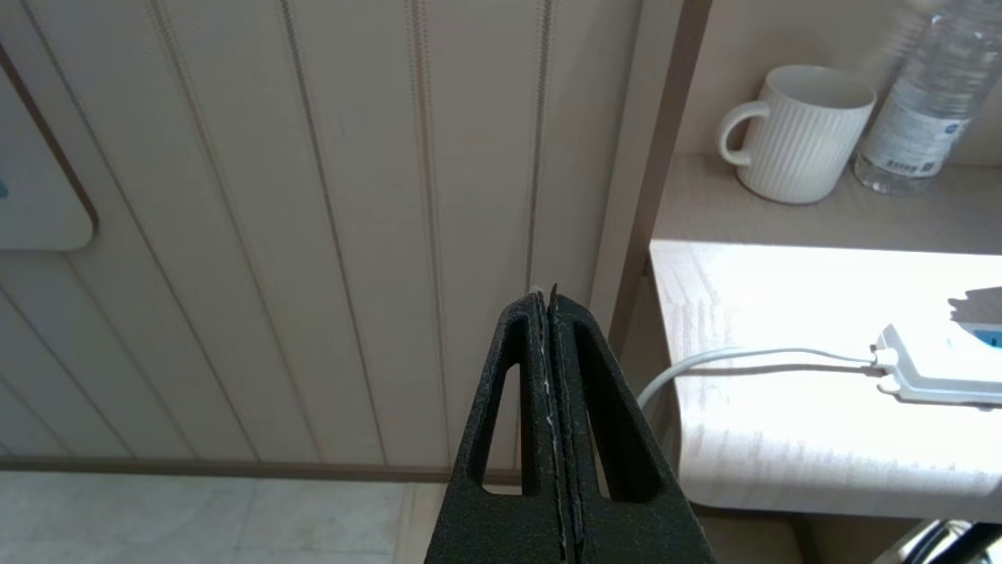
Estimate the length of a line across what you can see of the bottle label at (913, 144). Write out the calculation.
Actual size: about 5.9 cm
Endpoints: (905, 176), (922, 113)
Apparent size = sqrt((922 - 905)^2 + (176 - 113)^2) = 65 px
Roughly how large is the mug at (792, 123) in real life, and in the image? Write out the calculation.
Actual size: about 13.4 cm
Endpoints: (758, 194), (821, 66)
Apparent size = sqrt((821 - 758)^2 + (194 - 66)^2) = 143 px
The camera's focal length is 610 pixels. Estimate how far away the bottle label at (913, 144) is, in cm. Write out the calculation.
Depth = focal length * actual size / apparent size = 610 * 5.9 / 65 = 55.4 cm
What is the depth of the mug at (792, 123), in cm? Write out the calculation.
Depth = focal length * actual size / apparent size = 610 * 13.4 / 143 = 57.2 cm
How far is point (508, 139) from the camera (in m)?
0.71
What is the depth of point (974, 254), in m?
0.55
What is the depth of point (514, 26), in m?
0.61
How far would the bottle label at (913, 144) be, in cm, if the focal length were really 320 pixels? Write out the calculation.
Depth = focal length * actual size / apparent size = 320 * 5.9 / 65 = 29.0 cm
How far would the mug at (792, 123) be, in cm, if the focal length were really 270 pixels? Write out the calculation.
Depth = focal length * actual size / apparent size = 270 * 13.4 / 143 = 25.3 cm
